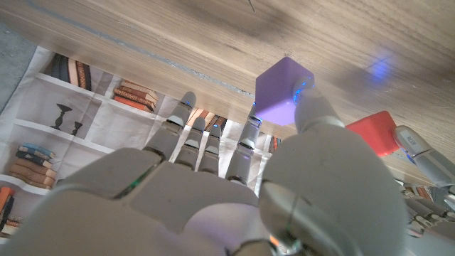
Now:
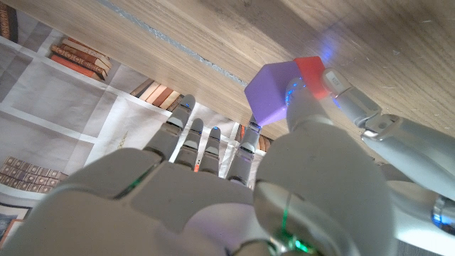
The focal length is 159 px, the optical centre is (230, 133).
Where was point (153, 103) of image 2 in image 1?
[192, 125]
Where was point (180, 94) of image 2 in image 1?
[215, 115]
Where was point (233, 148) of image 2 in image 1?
[268, 160]
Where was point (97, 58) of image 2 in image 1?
[146, 93]
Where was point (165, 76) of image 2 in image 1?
[201, 102]
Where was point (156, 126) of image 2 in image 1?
hidden
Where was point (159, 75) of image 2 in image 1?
[198, 102]
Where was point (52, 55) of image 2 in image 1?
[114, 96]
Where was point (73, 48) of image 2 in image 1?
[129, 87]
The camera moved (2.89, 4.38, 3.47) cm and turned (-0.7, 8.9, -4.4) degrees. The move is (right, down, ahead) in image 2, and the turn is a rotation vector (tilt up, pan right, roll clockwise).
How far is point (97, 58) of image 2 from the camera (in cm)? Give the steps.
In image 1: (146, 93)
Lens distortion: small, but non-square pixels can throw off triangulation
Depth by eye: about 47.7 cm
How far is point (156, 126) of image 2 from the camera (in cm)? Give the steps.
In image 1: hidden, so can't triangulate
Depth by eye: about 51.7 cm
